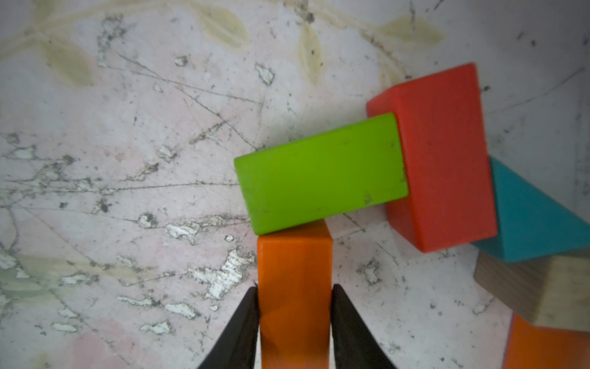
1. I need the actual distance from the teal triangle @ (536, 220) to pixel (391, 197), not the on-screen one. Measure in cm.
5.4 centimeters
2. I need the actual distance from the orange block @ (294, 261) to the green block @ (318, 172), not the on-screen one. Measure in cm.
3.4 centimeters
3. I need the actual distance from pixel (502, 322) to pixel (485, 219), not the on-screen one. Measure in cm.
8.5 centimeters
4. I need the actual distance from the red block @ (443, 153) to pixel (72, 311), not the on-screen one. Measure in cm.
20.6 centimeters
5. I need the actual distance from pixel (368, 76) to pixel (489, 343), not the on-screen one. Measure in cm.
15.3 centimeters
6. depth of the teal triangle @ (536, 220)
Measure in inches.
3.0 inches
